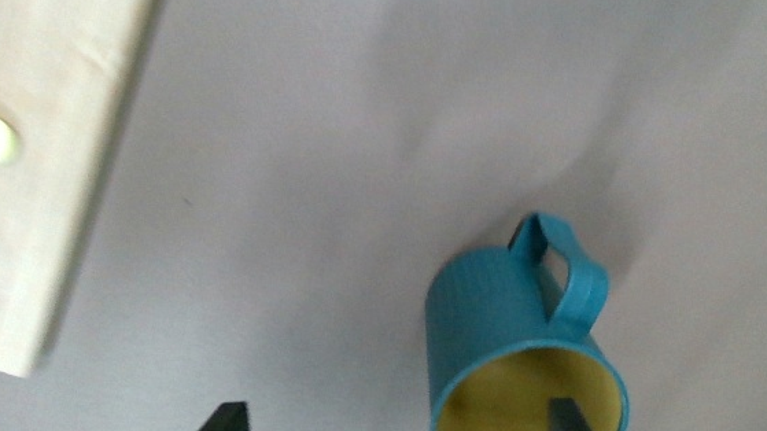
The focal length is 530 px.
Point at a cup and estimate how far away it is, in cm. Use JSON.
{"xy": [509, 343], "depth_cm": 19.4}
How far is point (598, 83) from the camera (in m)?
0.265
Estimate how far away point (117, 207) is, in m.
0.263
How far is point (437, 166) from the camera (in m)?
0.274
